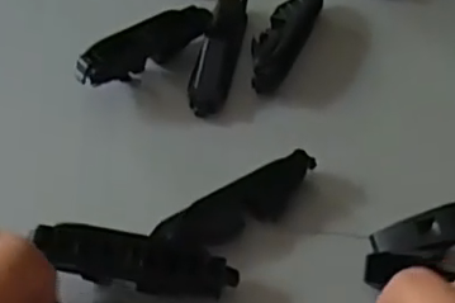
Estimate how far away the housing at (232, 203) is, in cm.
30.4
